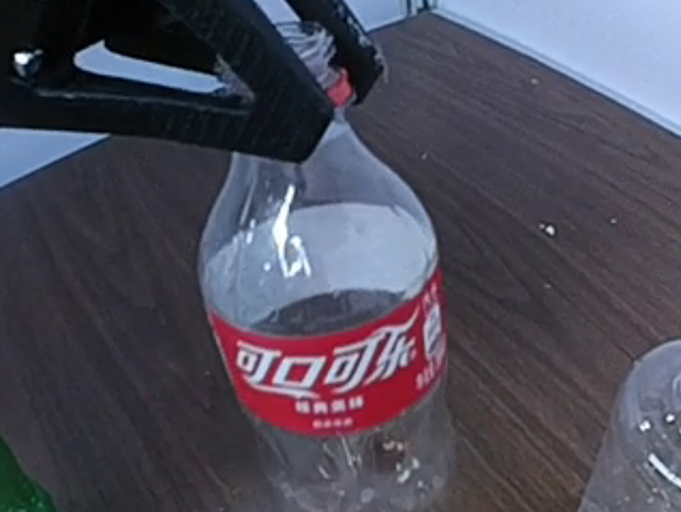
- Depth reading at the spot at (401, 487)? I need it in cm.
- Approximately 20.9 cm.
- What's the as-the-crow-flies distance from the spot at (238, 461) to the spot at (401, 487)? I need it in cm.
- Approximately 18.5 cm.
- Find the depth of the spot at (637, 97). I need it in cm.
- Approximately 61.2 cm.
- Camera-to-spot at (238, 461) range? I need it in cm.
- Approximately 37.4 cm.
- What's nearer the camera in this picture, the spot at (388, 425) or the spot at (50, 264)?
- The spot at (388, 425).
